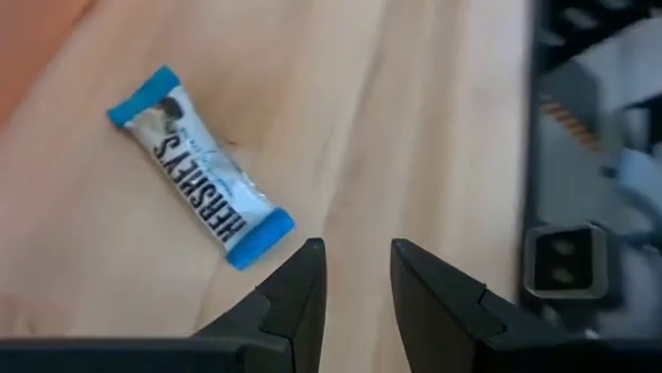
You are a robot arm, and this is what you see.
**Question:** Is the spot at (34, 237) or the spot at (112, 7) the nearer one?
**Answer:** the spot at (34, 237)

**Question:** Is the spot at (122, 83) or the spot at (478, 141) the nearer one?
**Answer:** the spot at (122, 83)

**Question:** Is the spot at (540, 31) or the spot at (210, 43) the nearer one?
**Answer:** the spot at (210, 43)

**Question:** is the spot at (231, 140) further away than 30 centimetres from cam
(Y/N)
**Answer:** N

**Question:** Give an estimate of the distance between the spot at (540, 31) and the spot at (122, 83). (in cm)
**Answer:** 35.2 centimetres

